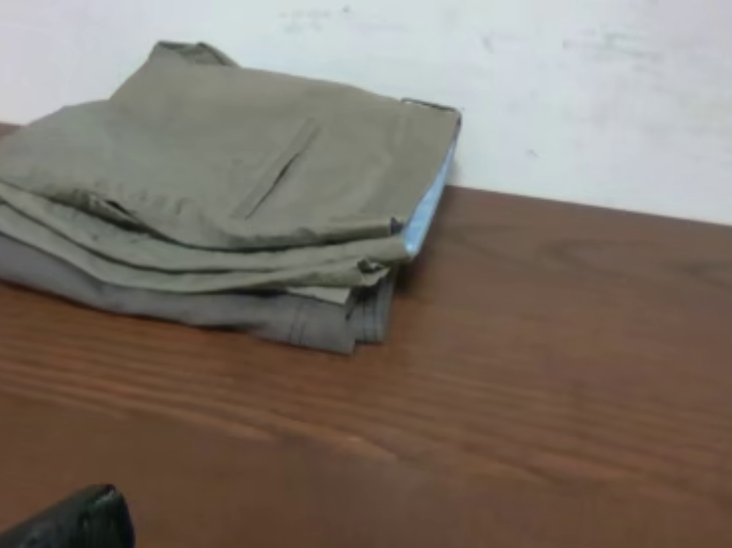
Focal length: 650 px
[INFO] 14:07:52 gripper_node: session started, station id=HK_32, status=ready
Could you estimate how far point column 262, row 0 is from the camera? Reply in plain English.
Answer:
Along the camera's viewing axis, point column 262, row 0 is 55.5 centimetres out.
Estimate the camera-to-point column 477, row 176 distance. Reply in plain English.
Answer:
In camera coordinates, point column 477, row 176 has a depth of 59.5 centimetres.
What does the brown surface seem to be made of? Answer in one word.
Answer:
Wood
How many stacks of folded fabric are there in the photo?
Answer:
There is one stack of folded fabric.
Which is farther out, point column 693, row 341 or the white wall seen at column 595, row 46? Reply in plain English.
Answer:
Of point column 693, row 341 and the white wall seen at column 595, row 46, the camera is farther from the white wall seen at column 595, row 46.
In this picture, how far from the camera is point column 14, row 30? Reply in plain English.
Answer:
Point column 14, row 30 lies at roughly 61.7 centimetres from the camera.
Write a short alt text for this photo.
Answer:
Folded clothes on a brown surface
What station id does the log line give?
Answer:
The station id in the log line is HK_32.
